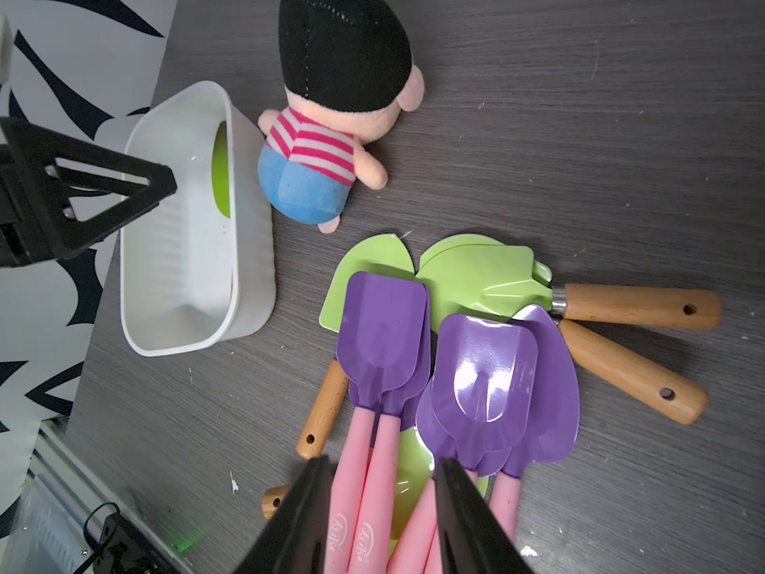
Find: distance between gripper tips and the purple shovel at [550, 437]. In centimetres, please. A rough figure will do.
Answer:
16 cm
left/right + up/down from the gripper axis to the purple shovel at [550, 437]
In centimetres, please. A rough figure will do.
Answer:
right 11 cm, down 9 cm
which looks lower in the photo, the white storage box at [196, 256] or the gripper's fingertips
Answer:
the gripper's fingertips
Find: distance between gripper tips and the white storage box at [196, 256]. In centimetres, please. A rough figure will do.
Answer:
39 cm
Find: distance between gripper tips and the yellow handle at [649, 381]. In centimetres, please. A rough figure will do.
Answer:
17 cm
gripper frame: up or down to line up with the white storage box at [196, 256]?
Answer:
down
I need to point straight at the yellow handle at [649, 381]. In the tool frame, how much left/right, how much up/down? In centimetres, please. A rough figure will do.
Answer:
right 15 cm, down 4 cm
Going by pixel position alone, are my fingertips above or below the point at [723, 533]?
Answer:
above
